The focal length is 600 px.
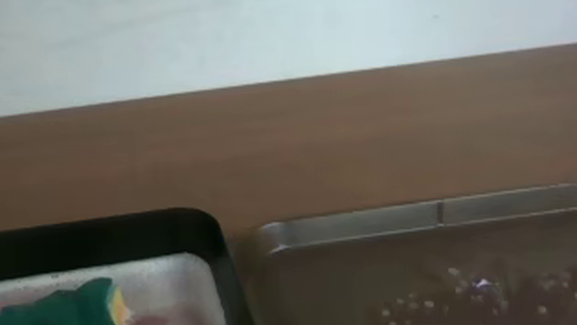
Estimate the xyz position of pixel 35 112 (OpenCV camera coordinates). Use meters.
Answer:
(-0.261, -0.052, 0.583)

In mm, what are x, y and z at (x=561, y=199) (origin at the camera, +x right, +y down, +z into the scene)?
(187, 26, 457)

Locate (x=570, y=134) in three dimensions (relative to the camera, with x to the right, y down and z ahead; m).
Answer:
(0.238, -0.024, 0.565)

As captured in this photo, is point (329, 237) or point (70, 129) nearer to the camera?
point (329, 237)

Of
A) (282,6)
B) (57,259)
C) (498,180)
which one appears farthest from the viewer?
(282,6)

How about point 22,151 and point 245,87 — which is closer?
point 22,151

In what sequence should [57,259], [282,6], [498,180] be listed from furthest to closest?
[282,6] > [498,180] > [57,259]

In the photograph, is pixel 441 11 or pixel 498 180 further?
pixel 441 11

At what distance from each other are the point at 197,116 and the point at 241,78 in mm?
91

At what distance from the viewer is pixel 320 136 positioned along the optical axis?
1.806 ft

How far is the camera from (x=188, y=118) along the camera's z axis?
1.890ft

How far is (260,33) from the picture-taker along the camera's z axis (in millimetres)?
633

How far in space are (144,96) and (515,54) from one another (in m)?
0.432

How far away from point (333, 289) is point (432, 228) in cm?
9.7

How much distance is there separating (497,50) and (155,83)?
40.2 centimetres

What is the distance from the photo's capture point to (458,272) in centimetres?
39.0

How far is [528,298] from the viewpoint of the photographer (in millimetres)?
371

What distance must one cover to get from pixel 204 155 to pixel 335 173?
0.364 feet

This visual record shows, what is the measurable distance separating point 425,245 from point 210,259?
5.66 inches

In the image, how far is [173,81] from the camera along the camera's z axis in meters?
0.622

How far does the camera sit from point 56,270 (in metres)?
0.353

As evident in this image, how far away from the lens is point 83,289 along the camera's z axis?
0.305 m

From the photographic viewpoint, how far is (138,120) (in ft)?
1.882
